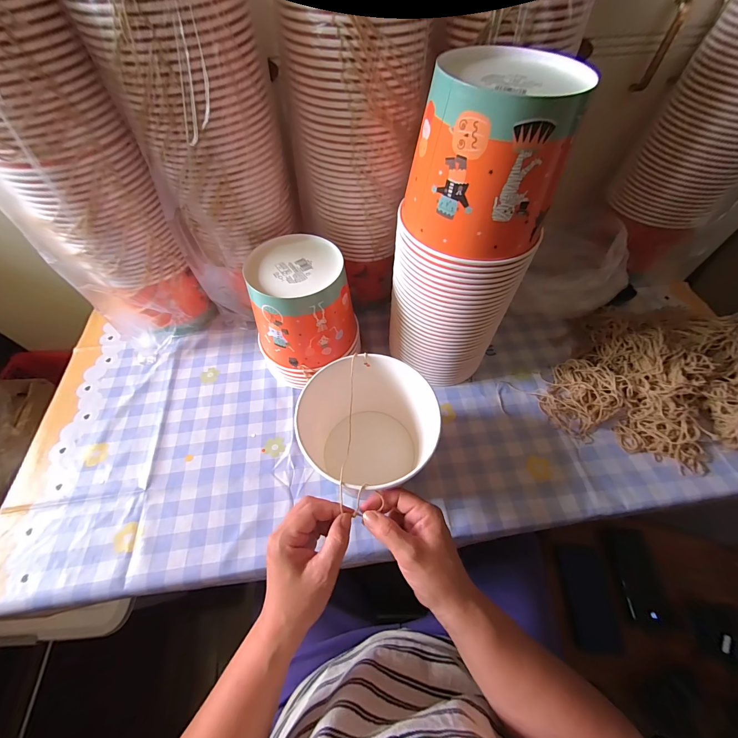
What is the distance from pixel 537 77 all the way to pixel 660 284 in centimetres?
59.2

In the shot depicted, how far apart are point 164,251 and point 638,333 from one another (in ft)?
2.453

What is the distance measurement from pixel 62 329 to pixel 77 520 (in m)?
0.775

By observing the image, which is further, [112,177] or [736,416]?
[736,416]

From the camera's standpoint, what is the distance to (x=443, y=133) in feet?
0.901

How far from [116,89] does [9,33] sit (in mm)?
76

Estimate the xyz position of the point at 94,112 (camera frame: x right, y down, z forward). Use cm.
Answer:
(-30.2, -28.1, 35.2)

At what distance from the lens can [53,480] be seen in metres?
0.456

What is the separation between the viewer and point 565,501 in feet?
1.432

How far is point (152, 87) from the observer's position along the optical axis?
318mm

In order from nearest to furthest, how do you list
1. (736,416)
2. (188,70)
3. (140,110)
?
1. (188,70)
2. (140,110)
3. (736,416)

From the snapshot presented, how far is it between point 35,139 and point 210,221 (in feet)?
0.554

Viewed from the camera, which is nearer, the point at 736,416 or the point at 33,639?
the point at 736,416

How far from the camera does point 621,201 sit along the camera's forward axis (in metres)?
0.577

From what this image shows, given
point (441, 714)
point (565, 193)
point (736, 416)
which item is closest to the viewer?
point (441, 714)

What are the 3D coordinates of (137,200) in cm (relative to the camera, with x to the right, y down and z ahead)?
(-30.6, -22.3, 42.4)

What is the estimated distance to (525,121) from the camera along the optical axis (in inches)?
9.56

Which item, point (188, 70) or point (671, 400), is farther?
point (671, 400)

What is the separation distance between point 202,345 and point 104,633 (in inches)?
25.04

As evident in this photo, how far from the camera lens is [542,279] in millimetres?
545

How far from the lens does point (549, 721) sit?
0.875ft

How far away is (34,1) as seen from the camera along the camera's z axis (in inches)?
11.44

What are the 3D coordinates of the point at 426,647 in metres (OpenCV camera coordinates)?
(0.069, 0.336, 0.386)
